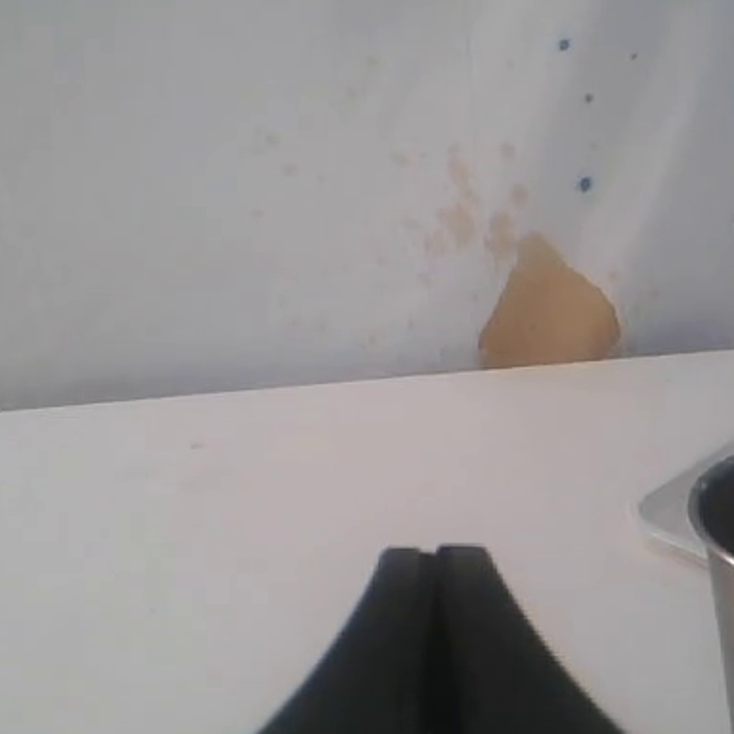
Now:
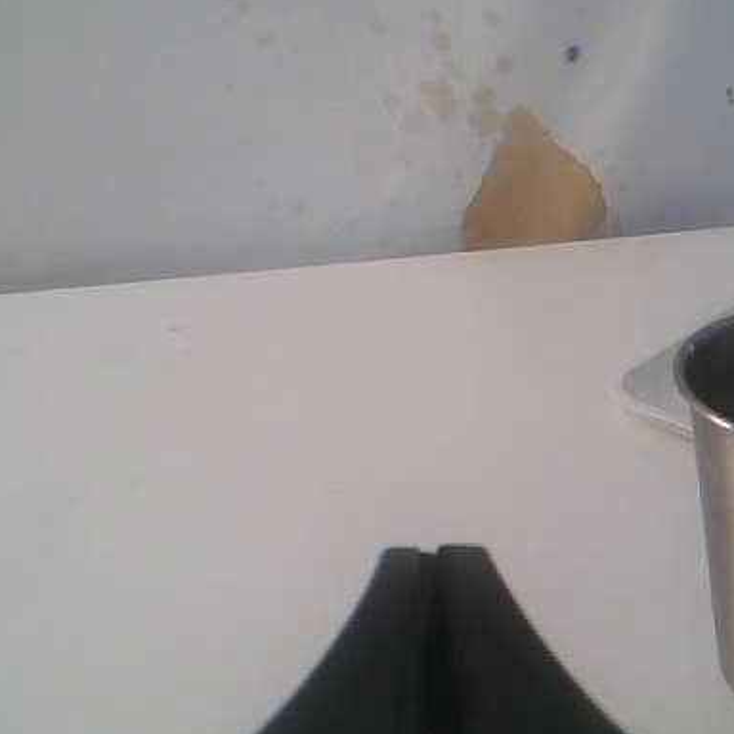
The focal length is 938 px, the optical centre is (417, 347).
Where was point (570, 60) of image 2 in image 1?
[583, 189]
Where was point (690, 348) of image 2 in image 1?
[704, 486]
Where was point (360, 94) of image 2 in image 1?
[381, 219]
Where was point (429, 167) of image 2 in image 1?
[446, 288]
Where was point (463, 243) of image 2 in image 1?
[480, 361]
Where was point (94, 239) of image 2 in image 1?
[120, 355]
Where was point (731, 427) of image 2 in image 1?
out of view
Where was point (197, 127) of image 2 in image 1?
[224, 249]
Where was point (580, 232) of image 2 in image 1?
[594, 352]
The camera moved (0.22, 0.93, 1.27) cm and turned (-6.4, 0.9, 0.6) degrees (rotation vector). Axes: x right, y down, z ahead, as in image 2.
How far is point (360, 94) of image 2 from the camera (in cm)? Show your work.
In image 1: (381, 219)
Lens distortion: small
Without the rotation = (381, 219) rotated by (6.4, -0.9, -0.6) degrees = (363, 110)
Parallax in y = 110 - 94 = 16 px
Pixels from centre = 110 - 347 = -237 px
Depth = (focal length · move down - pixels from centre · move ahead) / parallax = (938 · 0.93 - (-237) · 1.27) / 16 = (872.34 - (-300.99)) / 16 = 1173.33 / 16 = 73.3 cm
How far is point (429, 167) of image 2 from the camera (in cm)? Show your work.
In image 1: (446, 288)
Lens distortion: small
Without the rotation = (446, 288) rotated by (6.4, -0.9, -0.6) degrees = (430, 181)
Parallax in y = 181 - 167 = 14 px
Pixels from centre = 181 - 347 = -166 px
Depth = (focal length · move down - pixels from centre · move ahead) / parallax = (938 · 0.93 - (-166) · 1.27) / 14 = (872.34 - (-210.82)) / 14 = 1083.16 / 14 = 77.4 cm
